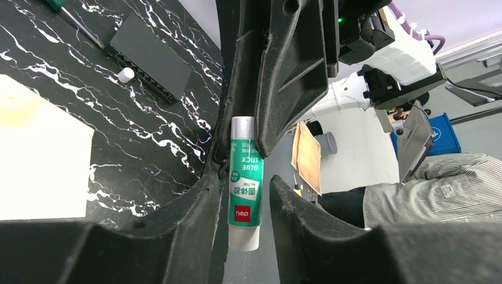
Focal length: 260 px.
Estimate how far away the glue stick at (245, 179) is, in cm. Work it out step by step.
True span ≈ 7.3 cm
Opposite edges: (244, 251), (247, 116)
Span in pixels = √((247 - 244)² + (251 - 116)²) = 135 px
Distance from the camera = focal length · true span / span in pixels = 260 · 7.3 / 135 = 14.1 cm
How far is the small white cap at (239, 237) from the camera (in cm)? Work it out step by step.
True span ≈ 1.7 cm
Opposite edges: (228, 237), (259, 238)
Span in pixels = √((259 - 228)² + (238 - 237)²) = 31 px
Distance from the camera = focal length · true span / span in pixels = 260 · 1.7 / 31 = 14.3 cm
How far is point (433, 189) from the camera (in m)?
1.080
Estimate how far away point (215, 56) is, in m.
0.717
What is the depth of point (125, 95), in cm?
45.0
